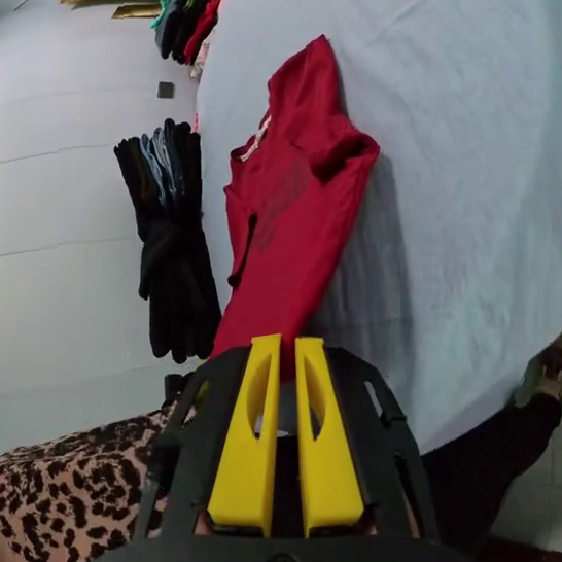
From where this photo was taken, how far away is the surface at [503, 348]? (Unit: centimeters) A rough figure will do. 17
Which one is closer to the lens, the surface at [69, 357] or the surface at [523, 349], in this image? surface at [523, 349]
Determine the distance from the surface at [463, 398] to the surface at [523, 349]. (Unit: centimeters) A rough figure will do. 7
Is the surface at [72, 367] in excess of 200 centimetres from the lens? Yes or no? No
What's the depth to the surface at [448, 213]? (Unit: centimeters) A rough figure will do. 20
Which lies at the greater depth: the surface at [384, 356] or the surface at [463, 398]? surface at [384, 356]
